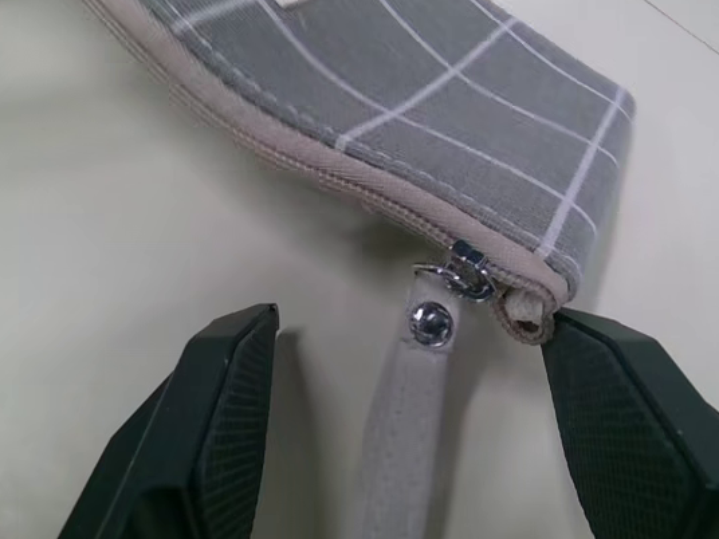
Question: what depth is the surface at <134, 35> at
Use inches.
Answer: The depth is 3.9 inches.

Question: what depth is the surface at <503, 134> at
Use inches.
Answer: The depth is 4.6 inches.

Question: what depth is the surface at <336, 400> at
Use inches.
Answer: The depth is 3.8 inches.

